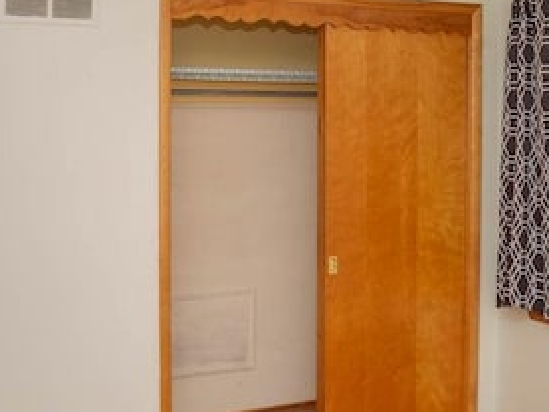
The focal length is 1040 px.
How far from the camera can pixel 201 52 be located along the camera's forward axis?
517cm

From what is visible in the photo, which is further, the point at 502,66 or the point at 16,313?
the point at 502,66

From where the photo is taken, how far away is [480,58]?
4970 mm

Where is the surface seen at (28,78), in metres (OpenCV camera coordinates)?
(-0.95, -0.50, 4.05)

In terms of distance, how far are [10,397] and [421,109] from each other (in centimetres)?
222

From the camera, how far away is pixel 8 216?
13.4 ft

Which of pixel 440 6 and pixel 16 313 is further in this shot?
pixel 440 6

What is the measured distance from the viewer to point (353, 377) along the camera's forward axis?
4822 millimetres

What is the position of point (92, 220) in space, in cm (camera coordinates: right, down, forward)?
(-73, 6, 421)

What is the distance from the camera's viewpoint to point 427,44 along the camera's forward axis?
484 cm

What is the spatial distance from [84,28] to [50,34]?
0.14 m

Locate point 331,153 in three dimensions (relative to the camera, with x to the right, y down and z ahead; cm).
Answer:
(26, -24, 467)

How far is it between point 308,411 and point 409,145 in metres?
1.58

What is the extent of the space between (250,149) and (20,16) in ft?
5.39

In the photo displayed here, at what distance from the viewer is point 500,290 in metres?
4.91

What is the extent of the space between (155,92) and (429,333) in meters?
1.78

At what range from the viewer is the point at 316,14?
4.57 metres

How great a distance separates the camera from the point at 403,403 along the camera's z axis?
16.2ft

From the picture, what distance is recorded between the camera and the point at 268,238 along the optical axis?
545 centimetres

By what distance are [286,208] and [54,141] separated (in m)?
1.67
